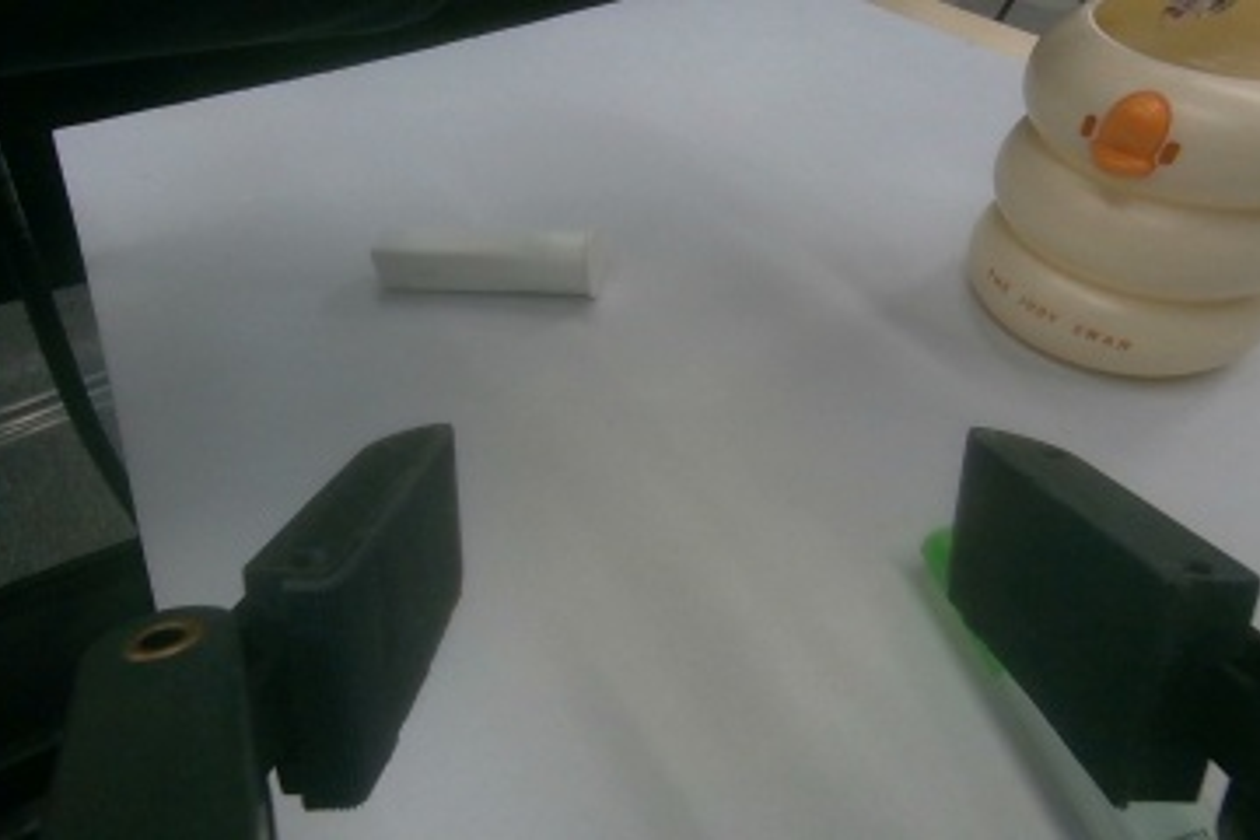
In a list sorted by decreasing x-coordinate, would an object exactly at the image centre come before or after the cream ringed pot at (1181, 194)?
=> after
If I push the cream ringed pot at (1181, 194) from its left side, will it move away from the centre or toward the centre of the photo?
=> away from the centre
